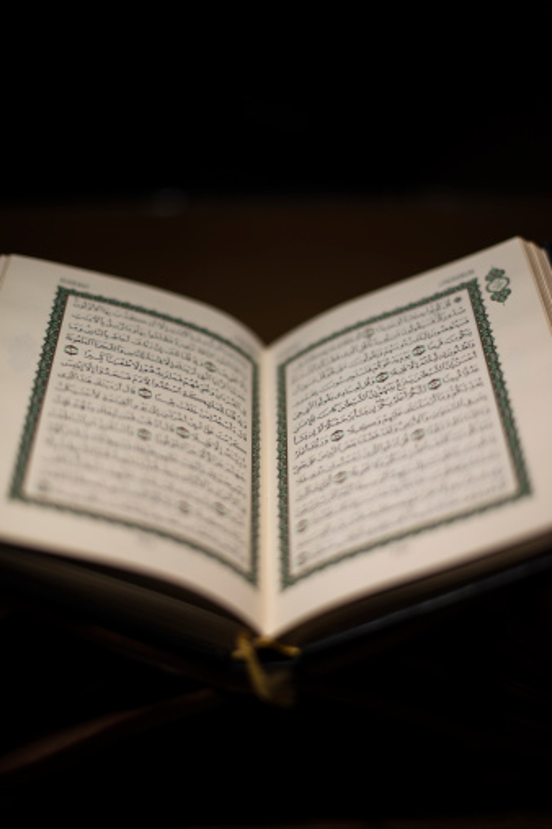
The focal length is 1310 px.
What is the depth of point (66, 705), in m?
0.639
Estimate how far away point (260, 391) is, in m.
0.734
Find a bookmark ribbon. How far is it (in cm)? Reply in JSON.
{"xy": [263, 677], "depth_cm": 61.0}
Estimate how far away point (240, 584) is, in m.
0.614
